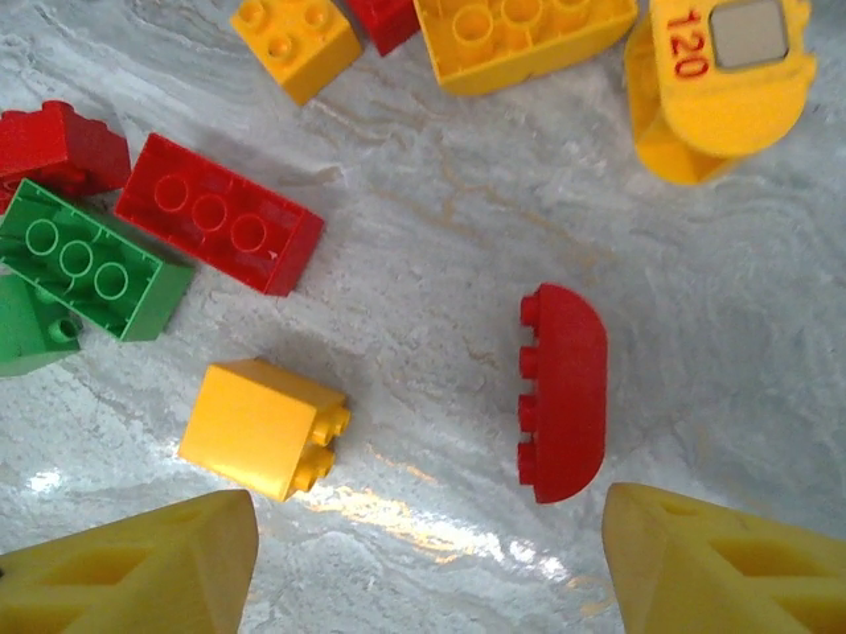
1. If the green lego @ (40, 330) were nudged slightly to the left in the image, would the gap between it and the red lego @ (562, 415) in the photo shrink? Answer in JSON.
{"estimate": "no"}
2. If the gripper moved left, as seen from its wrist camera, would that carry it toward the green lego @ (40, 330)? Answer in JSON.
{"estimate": "yes"}
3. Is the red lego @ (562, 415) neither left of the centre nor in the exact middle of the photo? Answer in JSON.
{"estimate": "yes"}
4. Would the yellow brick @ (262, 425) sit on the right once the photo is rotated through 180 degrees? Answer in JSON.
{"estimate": "yes"}
